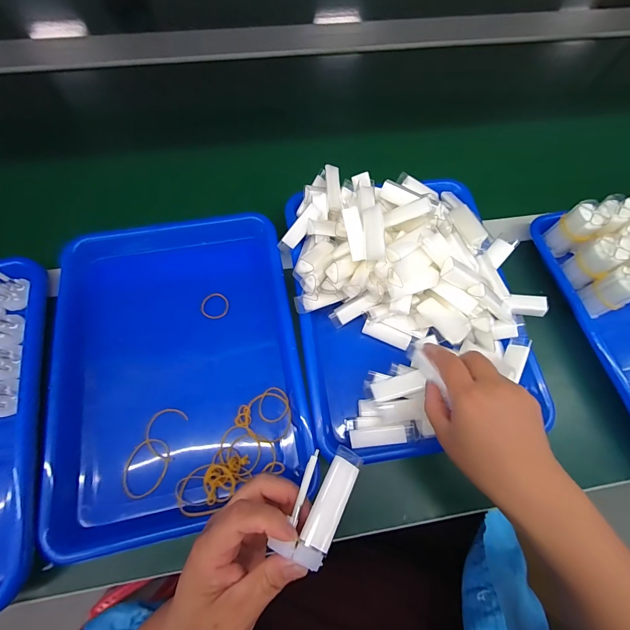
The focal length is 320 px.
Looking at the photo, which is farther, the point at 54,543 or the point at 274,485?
the point at 54,543

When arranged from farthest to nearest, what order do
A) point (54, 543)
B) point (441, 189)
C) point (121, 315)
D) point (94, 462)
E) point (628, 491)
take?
1. point (628, 491)
2. point (441, 189)
3. point (121, 315)
4. point (94, 462)
5. point (54, 543)

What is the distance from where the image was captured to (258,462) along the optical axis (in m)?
0.323

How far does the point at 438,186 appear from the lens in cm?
43.1

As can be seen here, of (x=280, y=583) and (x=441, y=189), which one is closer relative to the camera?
(x=280, y=583)

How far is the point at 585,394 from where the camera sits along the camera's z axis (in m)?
0.388

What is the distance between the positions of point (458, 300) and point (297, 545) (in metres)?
0.266

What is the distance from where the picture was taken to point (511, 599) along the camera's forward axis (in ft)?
1.020

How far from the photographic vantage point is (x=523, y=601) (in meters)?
0.332

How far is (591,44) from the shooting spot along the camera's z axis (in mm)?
1281

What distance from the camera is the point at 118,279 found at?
1.251 feet

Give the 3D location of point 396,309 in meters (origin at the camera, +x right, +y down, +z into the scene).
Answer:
(0.089, -0.006, 0.349)

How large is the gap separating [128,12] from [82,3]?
0.497ft

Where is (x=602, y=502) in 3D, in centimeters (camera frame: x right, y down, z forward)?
(115.6, 75.5, 129.1)

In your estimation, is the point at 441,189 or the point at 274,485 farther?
the point at 441,189

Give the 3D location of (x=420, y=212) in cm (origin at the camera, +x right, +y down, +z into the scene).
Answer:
(10.9, -10.6, 33.1)

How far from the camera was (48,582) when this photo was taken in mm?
290

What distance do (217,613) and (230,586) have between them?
0.014 m

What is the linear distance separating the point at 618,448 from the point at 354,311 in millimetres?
331

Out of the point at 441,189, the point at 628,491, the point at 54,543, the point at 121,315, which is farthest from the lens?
the point at 628,491

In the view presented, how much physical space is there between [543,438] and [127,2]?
1.728 m

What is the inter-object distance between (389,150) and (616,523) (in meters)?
1.705

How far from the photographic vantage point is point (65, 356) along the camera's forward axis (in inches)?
13.07
